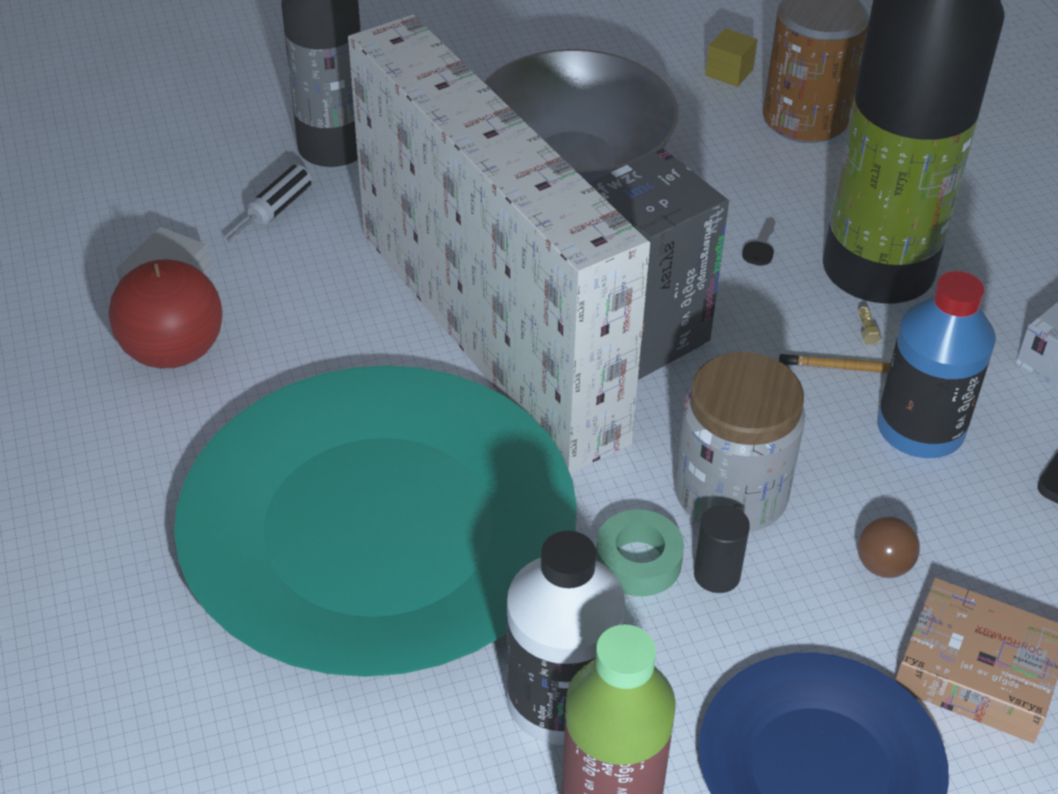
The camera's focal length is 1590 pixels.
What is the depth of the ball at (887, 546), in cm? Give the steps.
Actual span ≈ 3.9 cm
Endpoints: (857, 546), (920, 546)
Span in pixels = 920 - 857 = 63 px
Depth = focal length · actual span / span in pixels = 1590 · 3.9 / 63 = 98.4 cm
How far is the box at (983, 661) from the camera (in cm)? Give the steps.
Actual span ≈ 7.6 cm
Endpoints: (963, 715), (1006, 604)
Span in pixels = √((1006 - 963)² + (715 - 604)²) = 119 px
Depth = focal length · actual span / span in pixels = 1590 · 7.6 / 119 = 101.5 cm
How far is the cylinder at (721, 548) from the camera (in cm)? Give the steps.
Actual span ≈ 3.0 cm
Endpoints: (697, 545), (744, 552)
Span in pixels = √((744 - 697)² + (552 - 545)²) = 48 px
Depth = focal length · actual span / span in pixels = 1590 · 3.0 / 48 = 99.4 cm
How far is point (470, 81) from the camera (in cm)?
108.9
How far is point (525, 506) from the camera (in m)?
1.057
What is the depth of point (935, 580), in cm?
99.8
